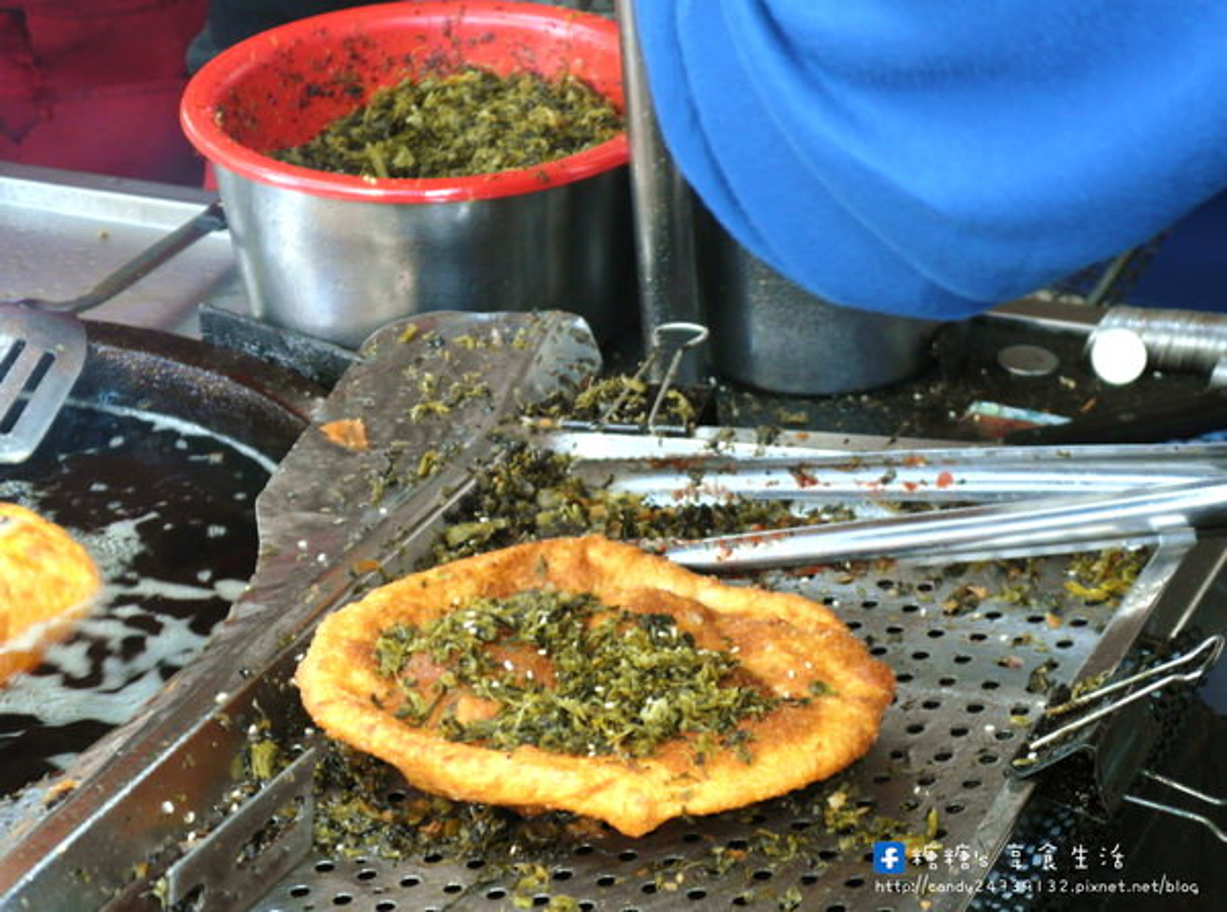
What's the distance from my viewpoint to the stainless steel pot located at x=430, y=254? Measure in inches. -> Roughly 38.6in
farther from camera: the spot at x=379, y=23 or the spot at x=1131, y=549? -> The spot at x=379, y=23
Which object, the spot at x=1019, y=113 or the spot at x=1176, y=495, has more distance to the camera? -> The spot at x=1176, y=495
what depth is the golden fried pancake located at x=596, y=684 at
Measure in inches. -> Roughly 28.3in
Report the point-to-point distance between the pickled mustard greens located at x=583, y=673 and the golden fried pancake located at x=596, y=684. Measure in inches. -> Roughly 0.3in
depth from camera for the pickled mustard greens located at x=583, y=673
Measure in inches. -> Roughly 28.5in
